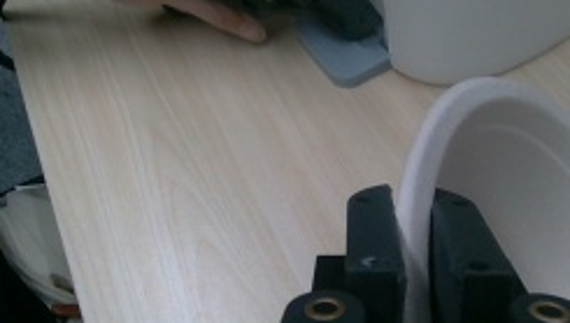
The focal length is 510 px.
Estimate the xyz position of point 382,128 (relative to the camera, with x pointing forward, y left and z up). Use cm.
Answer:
(29.5, -5.8, 1.9)

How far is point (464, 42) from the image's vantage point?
0.268m

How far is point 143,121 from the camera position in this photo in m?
0.331

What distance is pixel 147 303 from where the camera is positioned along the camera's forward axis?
0.872ft

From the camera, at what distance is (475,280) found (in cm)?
7.0

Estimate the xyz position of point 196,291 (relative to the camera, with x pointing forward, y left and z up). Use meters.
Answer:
(0.264, 0.044, -0.067)

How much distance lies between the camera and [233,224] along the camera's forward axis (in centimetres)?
28.1

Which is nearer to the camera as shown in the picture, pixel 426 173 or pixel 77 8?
pixel 426 173

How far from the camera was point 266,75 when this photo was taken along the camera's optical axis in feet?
1.094

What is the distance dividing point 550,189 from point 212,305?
170 mm

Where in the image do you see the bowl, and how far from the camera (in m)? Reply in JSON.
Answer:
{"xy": [547, 261], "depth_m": 0.173}

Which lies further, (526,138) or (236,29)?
(236,29)

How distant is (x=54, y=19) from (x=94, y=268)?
208 millimetres

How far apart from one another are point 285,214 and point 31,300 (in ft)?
0.697

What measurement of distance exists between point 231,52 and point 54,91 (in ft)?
0.389

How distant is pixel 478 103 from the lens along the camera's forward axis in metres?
0.148

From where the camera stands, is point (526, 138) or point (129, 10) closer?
point (526, 138)

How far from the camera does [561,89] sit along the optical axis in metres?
0.285
